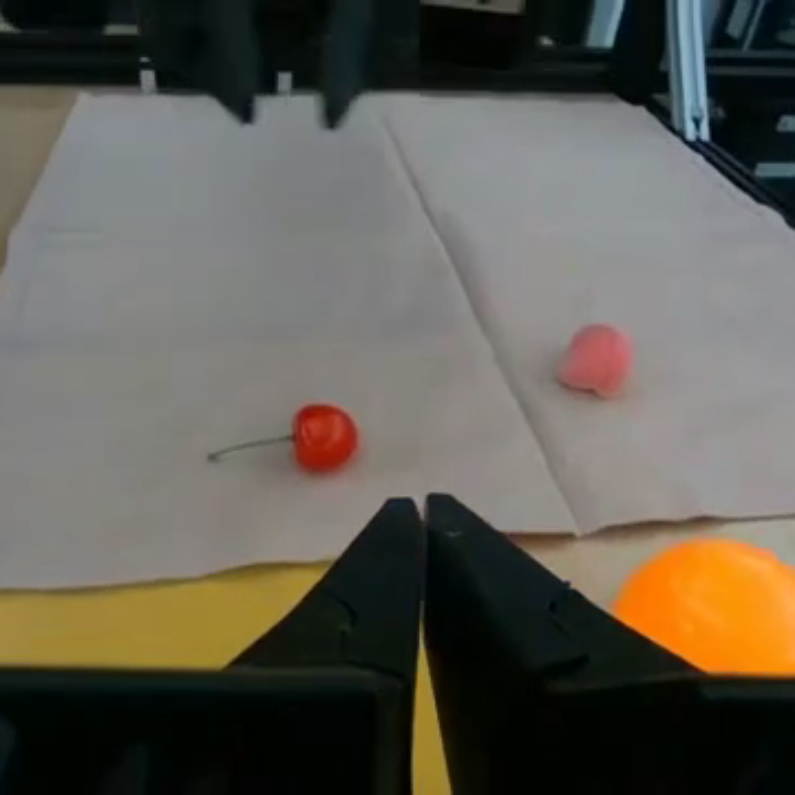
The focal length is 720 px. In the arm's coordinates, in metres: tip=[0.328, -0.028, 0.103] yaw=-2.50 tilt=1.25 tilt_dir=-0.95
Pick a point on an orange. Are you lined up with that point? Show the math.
Orange: pixel (718, 603)
Spot straight below the gripper: below the picture
Gap right in the picture: about 0.087 m
Gap up in the picture: about 0.038 m
Picture right, in the arm's axes = (cos(yaw), sin(yaw)) = (cos(-2.50), sin(-2.50)) = (-0.801, -0.598)
Picture up, in the arm's axes = (-sin(yaw), cos(yaw)) = (0.598, -0.801)
Move = gap right * picture right + gap up * picture up = 0.087 * (-0.801, -0.598) + 0.038 * (0.598, -0.801) = (-0.047, -0.082) m
Target = tip + move = (0.328, -0.028) + (-0.047, -0.082) = (0.281, -0.110) m
Distance to move = sqrt((-0.047)^2 + (-0.082)^2) = 0.095 m
Lined up (within 0.02 m)? 0.095 >= 0.02, so no
